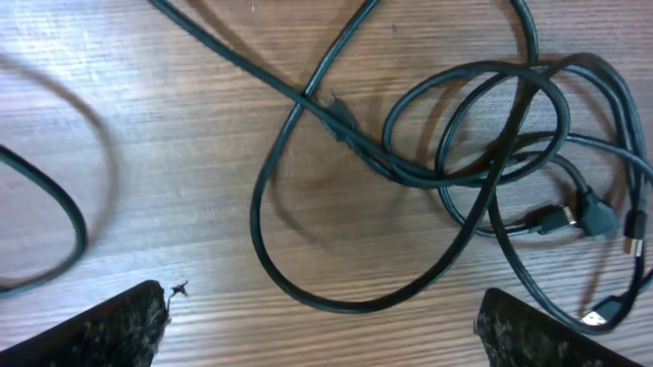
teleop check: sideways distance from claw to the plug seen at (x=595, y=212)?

18.9 cm right

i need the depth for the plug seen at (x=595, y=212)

22.9 cm

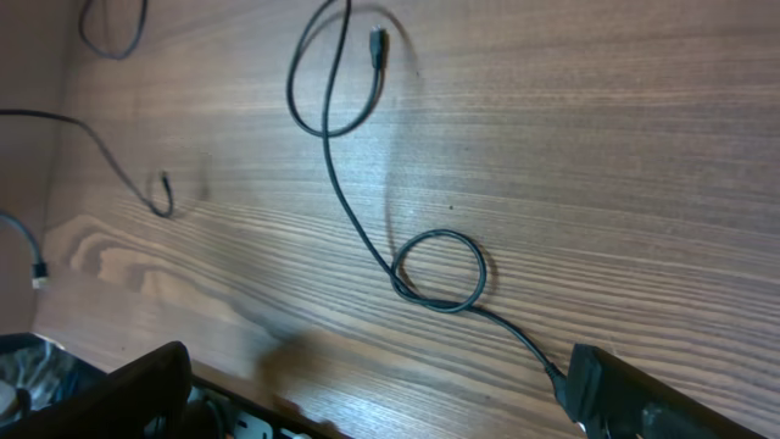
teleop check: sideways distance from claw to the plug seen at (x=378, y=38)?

1.1 cm left

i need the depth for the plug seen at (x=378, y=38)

40.9 cm

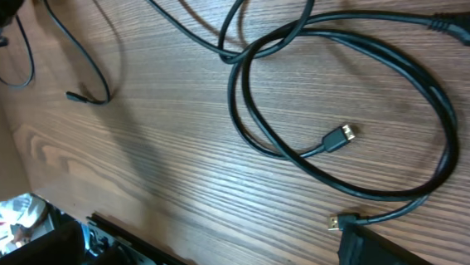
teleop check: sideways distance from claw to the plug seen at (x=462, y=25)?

14.2 cm right

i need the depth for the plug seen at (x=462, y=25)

15.5 cm

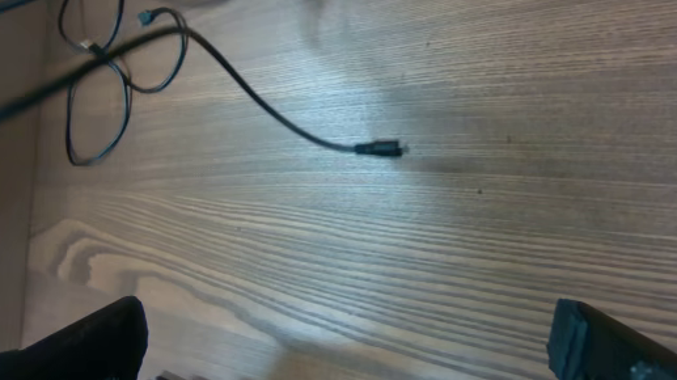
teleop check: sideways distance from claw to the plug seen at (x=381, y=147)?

2.2 cm right

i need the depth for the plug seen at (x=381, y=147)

40.1 cm

